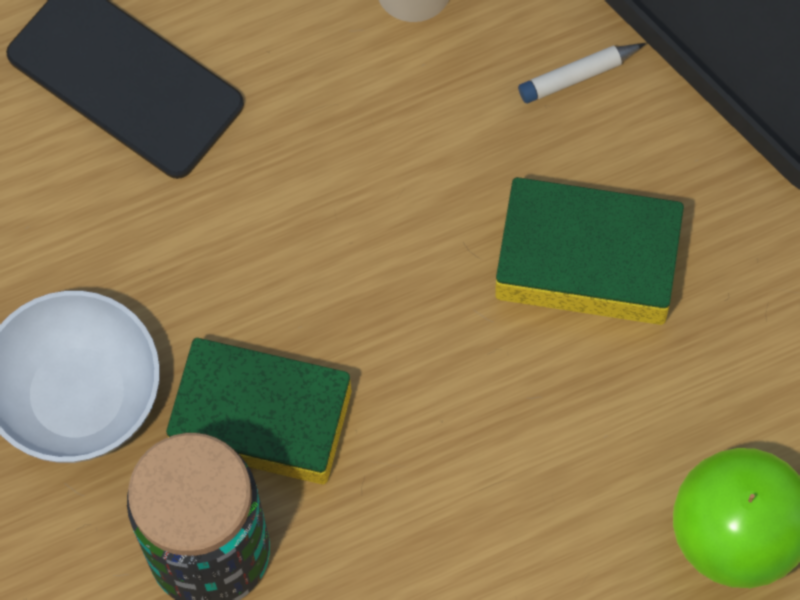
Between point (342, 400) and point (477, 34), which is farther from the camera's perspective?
point (477, 34)

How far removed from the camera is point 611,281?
63.21 inches

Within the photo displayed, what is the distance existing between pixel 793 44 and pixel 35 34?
49.3 cm

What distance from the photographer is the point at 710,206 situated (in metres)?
1.661

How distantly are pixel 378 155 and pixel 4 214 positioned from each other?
0.242 m

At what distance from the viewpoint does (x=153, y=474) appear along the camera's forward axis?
1466mm

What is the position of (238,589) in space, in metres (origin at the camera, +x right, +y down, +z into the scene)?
(-0.096, 0.172, 1.551)

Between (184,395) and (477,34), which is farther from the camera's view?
(477,34)

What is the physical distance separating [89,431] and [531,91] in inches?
13.99

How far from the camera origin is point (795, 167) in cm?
164.2

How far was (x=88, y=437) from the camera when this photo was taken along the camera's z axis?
1610 millimetres

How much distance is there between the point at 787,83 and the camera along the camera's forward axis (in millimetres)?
1686

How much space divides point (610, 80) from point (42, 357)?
40.6cm

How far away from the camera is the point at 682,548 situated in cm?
154.5

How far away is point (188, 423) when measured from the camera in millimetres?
1584

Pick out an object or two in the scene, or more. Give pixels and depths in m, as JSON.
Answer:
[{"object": "jar", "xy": [198, 518], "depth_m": 1.457}, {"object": "marker", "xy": [576, 72], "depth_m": 1.680}]

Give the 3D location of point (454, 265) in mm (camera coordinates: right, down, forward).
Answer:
(34, -22, 1650)

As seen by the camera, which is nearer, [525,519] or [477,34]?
[525,519]
